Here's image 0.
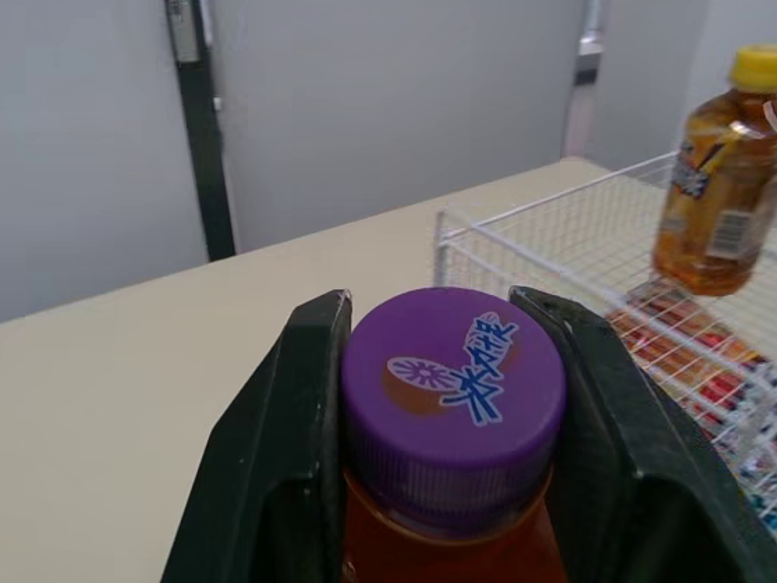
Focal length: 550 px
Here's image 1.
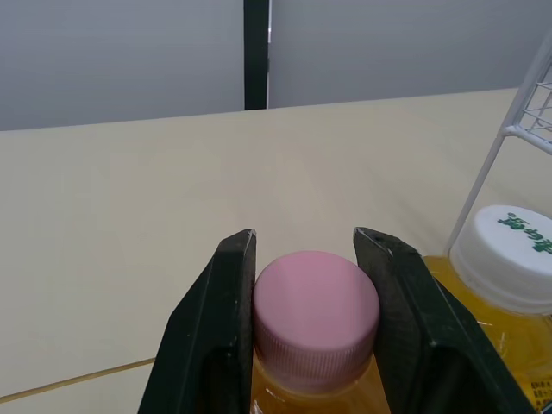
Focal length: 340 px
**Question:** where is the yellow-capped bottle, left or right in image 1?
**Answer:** Right.

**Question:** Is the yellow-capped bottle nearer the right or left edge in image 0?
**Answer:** Right.

